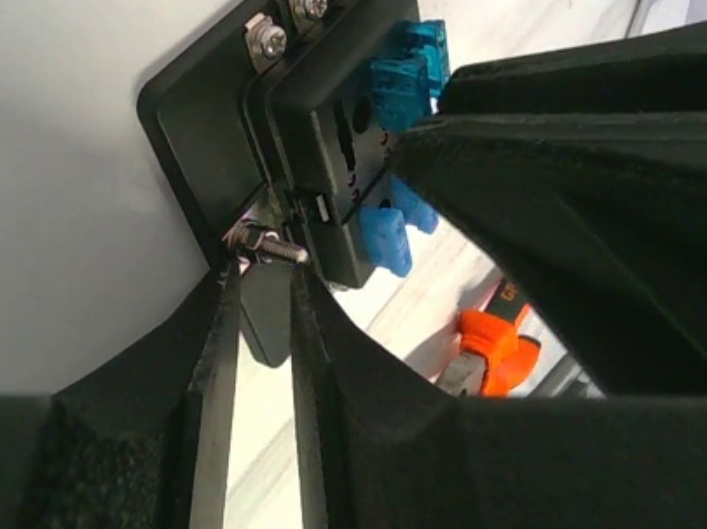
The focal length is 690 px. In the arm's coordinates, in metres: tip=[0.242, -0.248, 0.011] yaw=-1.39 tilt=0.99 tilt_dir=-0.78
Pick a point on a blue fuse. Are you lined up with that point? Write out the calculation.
Blue fuse: pixel (381, 222)
Where the gripper would land if lowered vertically: (232, 272)
Offset right in the picture ≈ 0.017 m
Offset up in the picture ≈ 0.013 m
Picture right, in the arm's axes = (cos(yaw), sin(yaw)) = (cos(-1.39), sin(-1.39)) = (0.180, -0.984)
Picture up, in the arm's axes = (-sin(yaw), cos(yaw)) = (0.984, 0.180)
Move = offset right · picture right + offset up · picture up = 0.017 · (0.180, -0.984) + 0.013 · (0.984, 0.180) = (0.016, -0.014) m
Goal = tip + move = (0.242, -0.248) + (0.016, -0.014) = (0.258, -0.262) m
Distance to move = √(0.016² + (-0.014)²) = 0.021 m
Lined up (within 0.02 m)? 0.021 ≥ 0.02, so no
